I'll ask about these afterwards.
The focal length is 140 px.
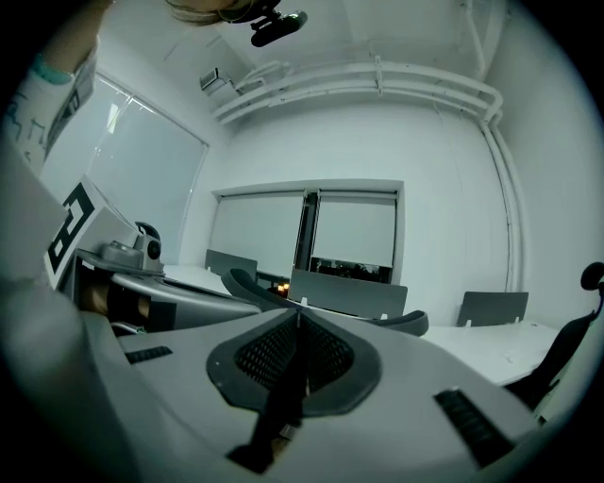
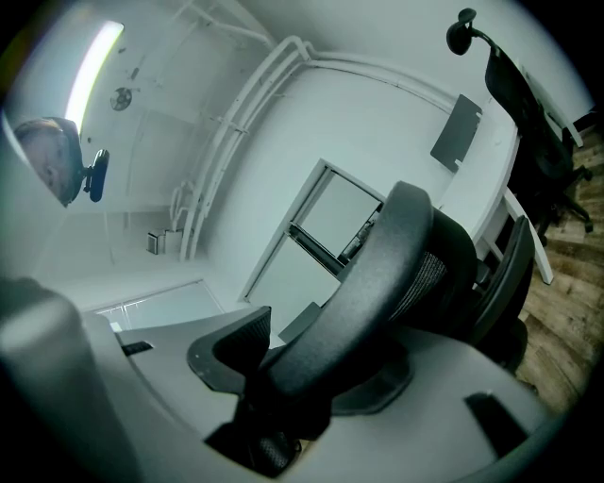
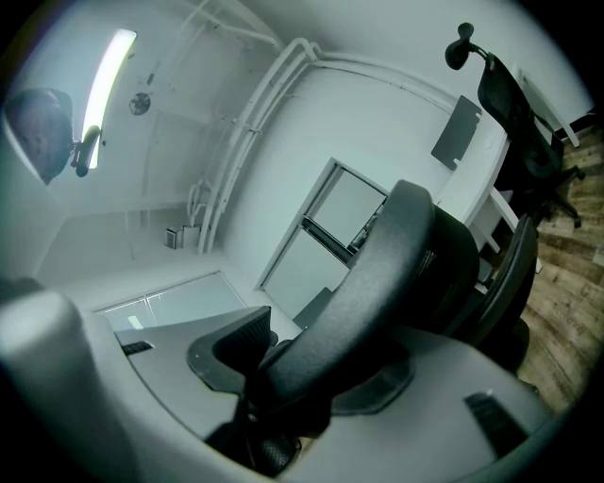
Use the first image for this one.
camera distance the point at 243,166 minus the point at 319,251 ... 0.3 m.
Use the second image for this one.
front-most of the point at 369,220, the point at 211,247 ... The point at 369,220.
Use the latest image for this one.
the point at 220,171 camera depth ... 1.5 m.
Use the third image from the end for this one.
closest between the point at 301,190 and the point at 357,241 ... The point at 357,241.
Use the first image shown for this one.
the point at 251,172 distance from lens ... 1.4 m.
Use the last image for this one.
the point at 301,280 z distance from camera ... 1.8 m.
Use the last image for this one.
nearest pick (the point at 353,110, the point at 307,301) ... The point at 353,110.
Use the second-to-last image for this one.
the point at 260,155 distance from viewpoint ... 1.5 m.
